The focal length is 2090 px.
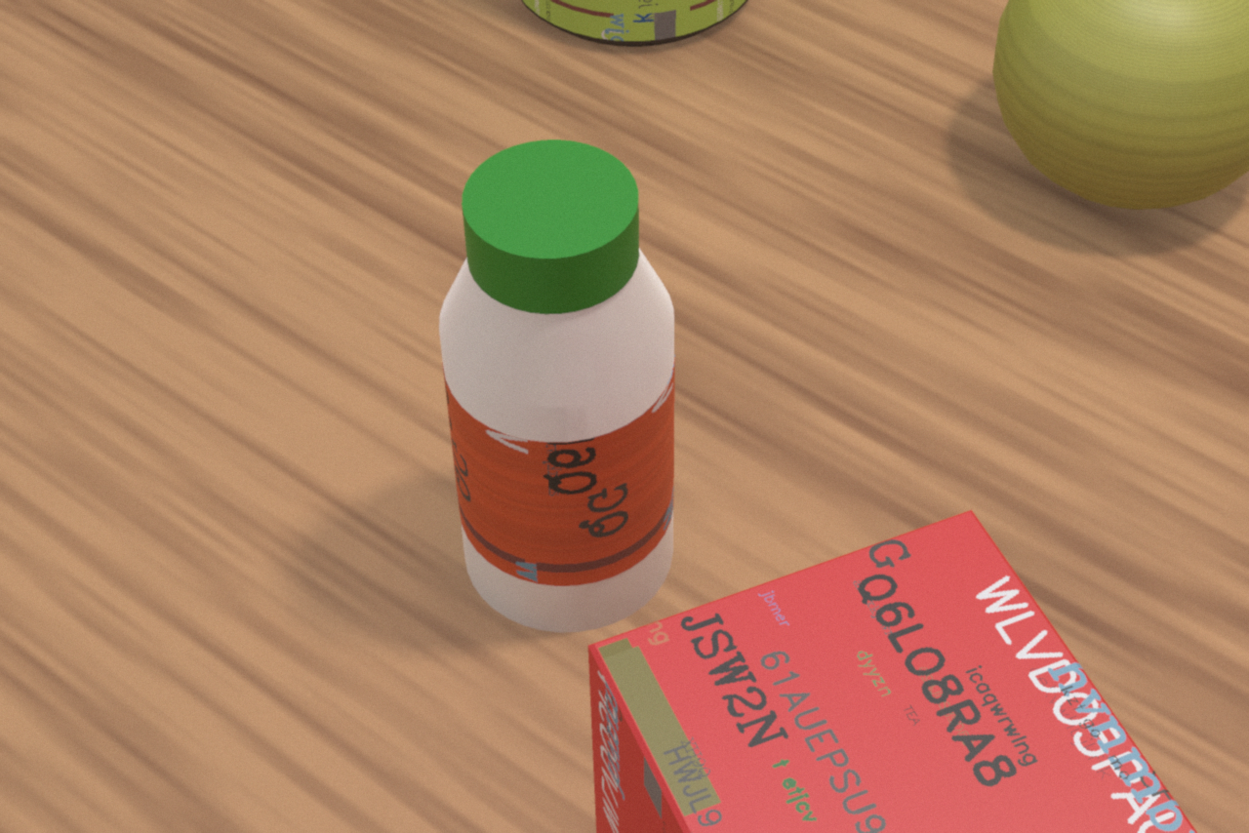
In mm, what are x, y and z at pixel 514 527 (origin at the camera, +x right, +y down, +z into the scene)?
(-20, 21, 388)

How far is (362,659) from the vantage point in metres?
0.406

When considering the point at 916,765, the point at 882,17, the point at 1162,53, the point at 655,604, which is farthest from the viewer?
the point at 882,17

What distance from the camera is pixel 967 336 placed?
46.3cm

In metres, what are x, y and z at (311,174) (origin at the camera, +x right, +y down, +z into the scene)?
(-0.075, -0.058, 0.502)

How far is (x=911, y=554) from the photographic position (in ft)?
1.061

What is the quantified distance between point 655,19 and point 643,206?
58mm

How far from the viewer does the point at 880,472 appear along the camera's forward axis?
1.431 feet

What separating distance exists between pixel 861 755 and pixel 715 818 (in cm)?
2.3

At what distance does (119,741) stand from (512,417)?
4.00 inches

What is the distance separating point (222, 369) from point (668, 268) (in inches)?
4.06

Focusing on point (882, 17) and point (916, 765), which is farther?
point (882, 17)

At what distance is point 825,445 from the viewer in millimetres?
442

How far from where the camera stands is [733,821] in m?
0.292

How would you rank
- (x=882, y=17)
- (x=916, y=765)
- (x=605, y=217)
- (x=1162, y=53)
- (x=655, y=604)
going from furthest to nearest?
(x=882, y=17)
(x=1162, y=53)
(x=655, y=604)
(x=605, y=217)
(x=916, y=765)

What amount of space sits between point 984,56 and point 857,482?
147mm

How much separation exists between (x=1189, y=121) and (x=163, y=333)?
229 mm

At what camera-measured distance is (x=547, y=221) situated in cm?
34.9

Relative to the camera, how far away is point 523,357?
358mm

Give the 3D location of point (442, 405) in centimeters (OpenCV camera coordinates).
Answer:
(-3.9, -0.2, 45.1)

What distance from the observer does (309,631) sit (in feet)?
1.347

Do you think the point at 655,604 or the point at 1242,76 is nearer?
the point at 655,604
